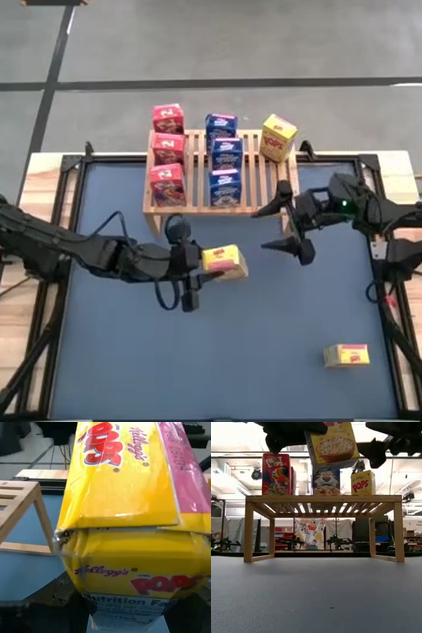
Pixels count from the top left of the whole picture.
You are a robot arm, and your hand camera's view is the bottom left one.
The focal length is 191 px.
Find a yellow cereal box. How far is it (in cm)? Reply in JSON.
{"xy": [143, 533], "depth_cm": 5.0}
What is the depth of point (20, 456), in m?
3.034
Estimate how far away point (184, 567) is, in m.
0.050
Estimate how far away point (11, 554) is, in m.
0.426
